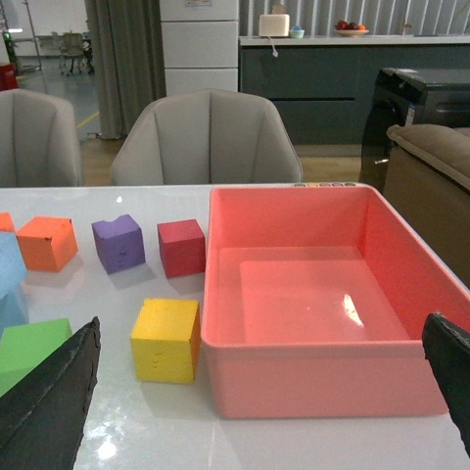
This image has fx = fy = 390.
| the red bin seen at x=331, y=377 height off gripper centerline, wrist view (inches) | 7.7 down |
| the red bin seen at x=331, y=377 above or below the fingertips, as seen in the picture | below |
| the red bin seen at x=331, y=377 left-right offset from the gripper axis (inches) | 3.6 right |
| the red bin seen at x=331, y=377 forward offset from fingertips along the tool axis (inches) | 5.9 |
